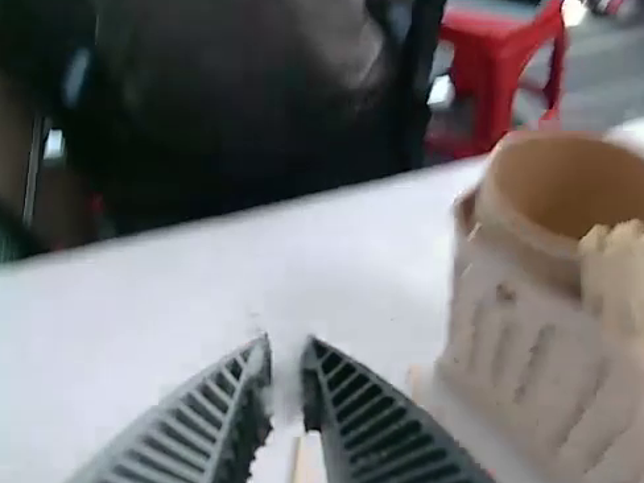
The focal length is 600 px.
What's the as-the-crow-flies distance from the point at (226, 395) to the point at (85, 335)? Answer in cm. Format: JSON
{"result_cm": 34.5}
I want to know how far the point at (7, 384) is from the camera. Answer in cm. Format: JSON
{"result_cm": 39.5}
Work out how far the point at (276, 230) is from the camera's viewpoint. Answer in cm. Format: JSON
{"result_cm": 46.7}
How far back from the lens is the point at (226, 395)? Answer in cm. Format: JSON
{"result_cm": 10.7}
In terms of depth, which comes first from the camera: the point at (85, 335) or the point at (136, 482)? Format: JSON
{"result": "point at (136, 482)"}
